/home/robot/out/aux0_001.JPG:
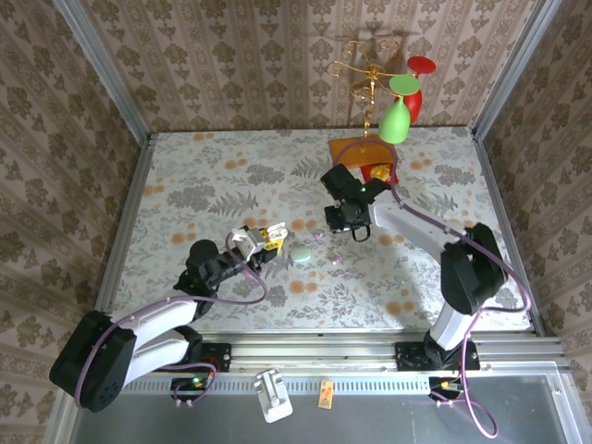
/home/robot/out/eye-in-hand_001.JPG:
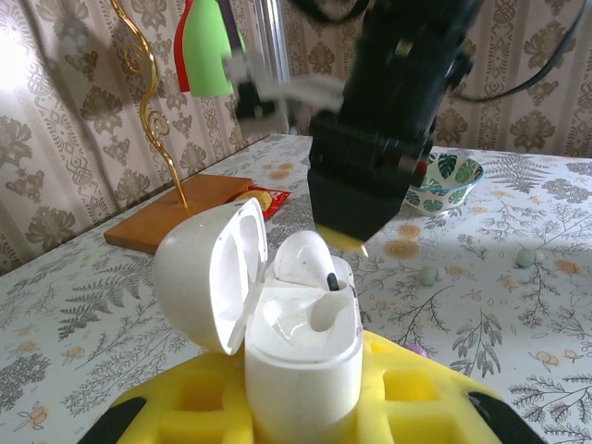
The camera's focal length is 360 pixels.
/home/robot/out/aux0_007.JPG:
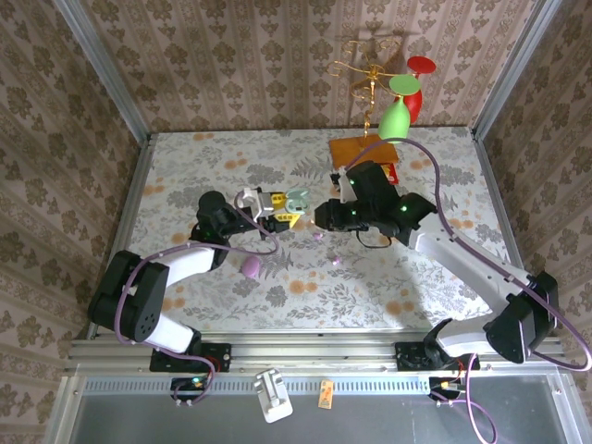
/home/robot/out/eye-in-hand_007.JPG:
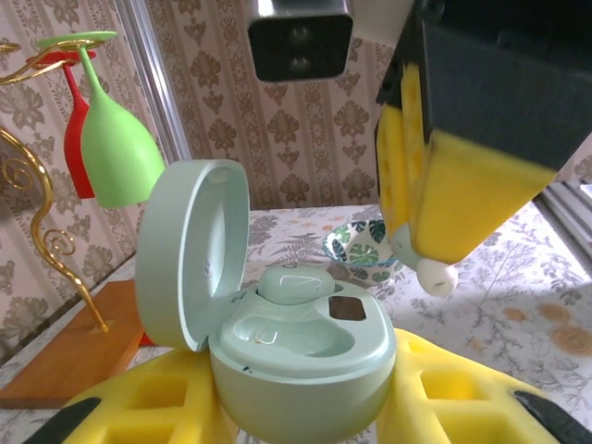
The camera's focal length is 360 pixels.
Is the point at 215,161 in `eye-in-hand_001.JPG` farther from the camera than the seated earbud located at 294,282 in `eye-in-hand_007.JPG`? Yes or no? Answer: Yes
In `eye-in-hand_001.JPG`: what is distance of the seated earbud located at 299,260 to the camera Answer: 3.0 inches
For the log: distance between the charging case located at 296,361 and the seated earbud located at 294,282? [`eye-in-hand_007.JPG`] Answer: 1.2 inches
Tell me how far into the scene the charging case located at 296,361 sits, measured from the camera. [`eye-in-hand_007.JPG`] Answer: 2.4 inches
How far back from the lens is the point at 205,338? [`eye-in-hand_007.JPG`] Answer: 2.9 inches
